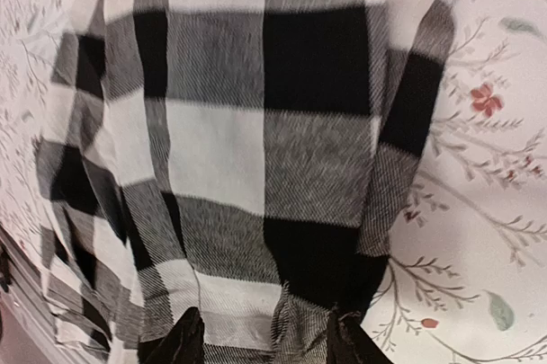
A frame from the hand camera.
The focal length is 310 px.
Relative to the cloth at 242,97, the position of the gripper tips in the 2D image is lower.
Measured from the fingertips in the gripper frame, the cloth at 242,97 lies 0.8 cm left, 6.2 cm up and 4.7 cm forward.
